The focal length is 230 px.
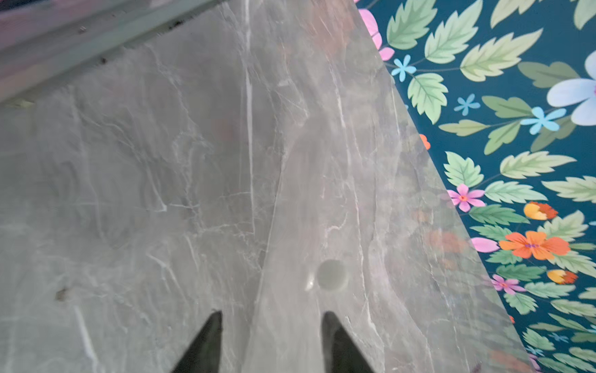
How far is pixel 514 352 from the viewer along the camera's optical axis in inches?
21.83

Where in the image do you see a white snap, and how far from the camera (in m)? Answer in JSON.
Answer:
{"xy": [329, 275], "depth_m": 0.232}

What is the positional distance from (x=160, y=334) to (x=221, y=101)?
0.163m

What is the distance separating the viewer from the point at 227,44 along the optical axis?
0.195 meters

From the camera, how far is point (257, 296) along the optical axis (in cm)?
18.0

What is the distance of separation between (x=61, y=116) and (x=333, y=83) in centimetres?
24.8

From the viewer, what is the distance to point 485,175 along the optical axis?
0.418 metres

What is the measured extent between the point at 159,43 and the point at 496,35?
1.248 ft

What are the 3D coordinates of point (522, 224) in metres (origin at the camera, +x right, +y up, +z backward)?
(0.394, -0.064, -0.441)

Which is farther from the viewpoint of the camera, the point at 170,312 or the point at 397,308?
the point at 397,308

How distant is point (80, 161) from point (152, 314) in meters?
0.097

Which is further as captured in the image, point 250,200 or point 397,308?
point 397,308

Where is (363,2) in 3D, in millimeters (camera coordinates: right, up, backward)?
(93, 248, -348)

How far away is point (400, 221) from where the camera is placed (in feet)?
1.075

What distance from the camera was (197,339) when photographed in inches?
2.88

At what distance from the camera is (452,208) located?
440 mm

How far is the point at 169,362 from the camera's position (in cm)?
13.6

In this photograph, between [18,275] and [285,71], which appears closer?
[18,275]
